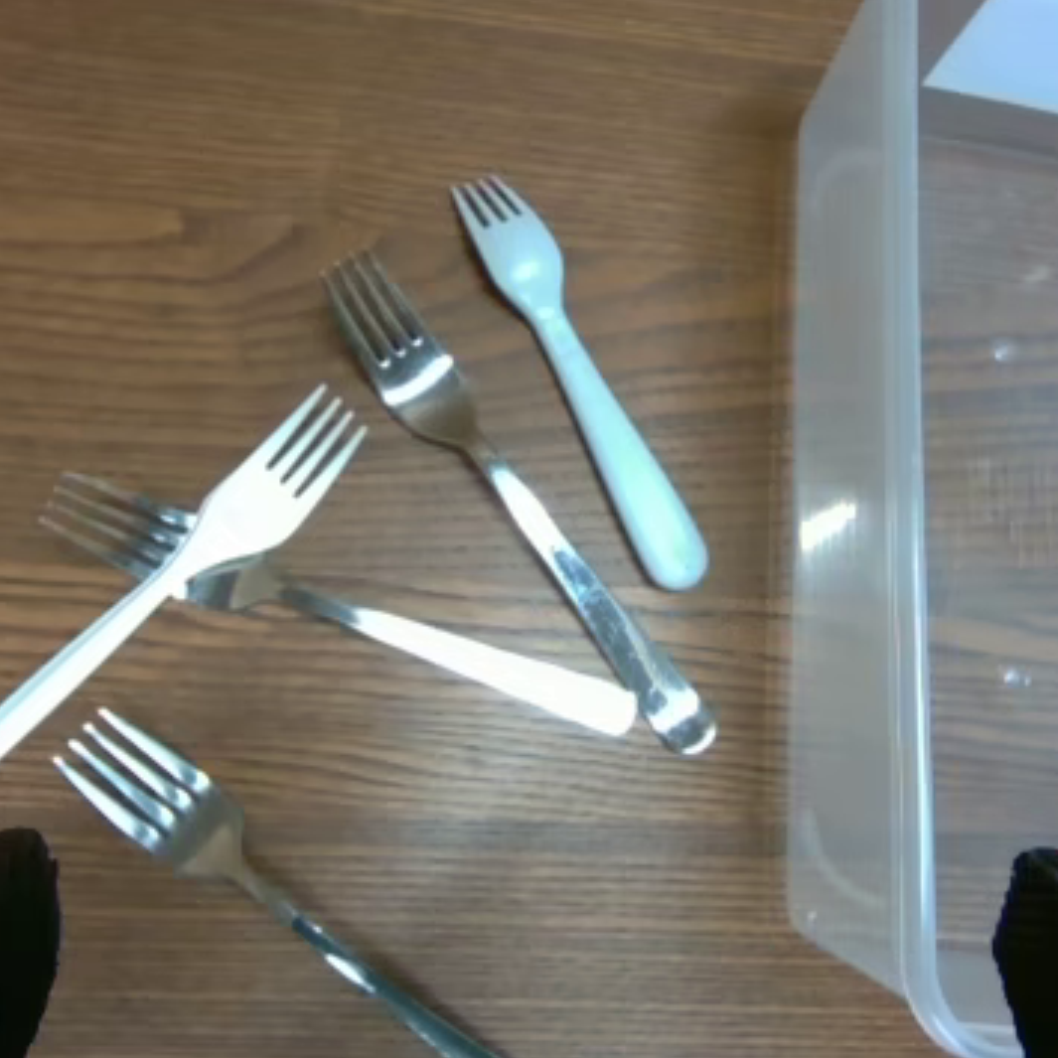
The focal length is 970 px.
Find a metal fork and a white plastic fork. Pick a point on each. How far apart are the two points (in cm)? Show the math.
Metal fork: at (415, 374), depth ≈ 31.5 cm
White plastic fork: at (514, 239), depth ≈ 32.7 cm
Difference in the image plane ≈ 5.7 cm
Depth difference = 32.7 − 31.5 = 1.2 cm
Distance = √(difference in the image plane² + depth difference²) = √(5.7² + 1.2²) = 5.8 cm
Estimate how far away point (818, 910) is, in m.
0.29
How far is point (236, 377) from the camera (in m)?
0.31
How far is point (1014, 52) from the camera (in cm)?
32.8
